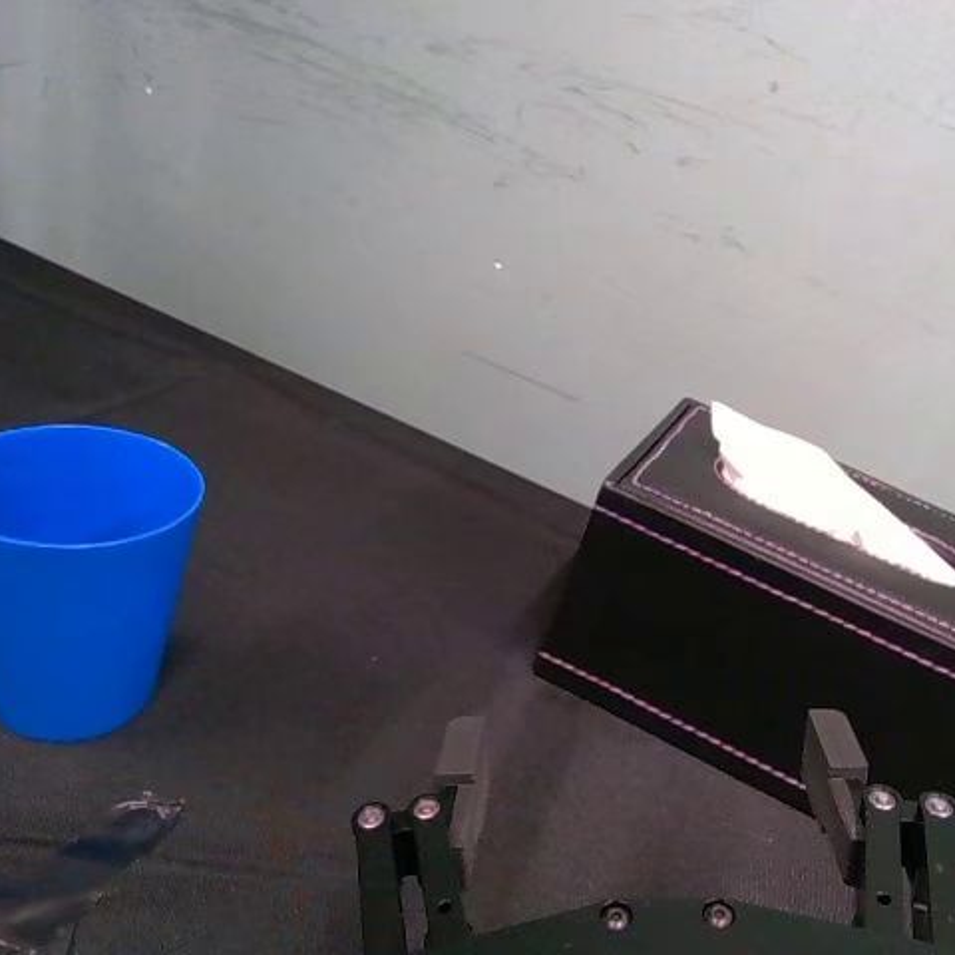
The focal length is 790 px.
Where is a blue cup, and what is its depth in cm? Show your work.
Pixel: (74, 516)
Opposite edges: (78, 426), (78, 739)
Size in pixels = 739 − 426 = 313 px
Real size ≈ 9.4 cm
Distance = focal length × real size / size in pixels = 790 × 9.4 / 313 = 23.7 cm
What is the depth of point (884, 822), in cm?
14.7
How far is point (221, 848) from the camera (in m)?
0.223
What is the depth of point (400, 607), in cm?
33.6
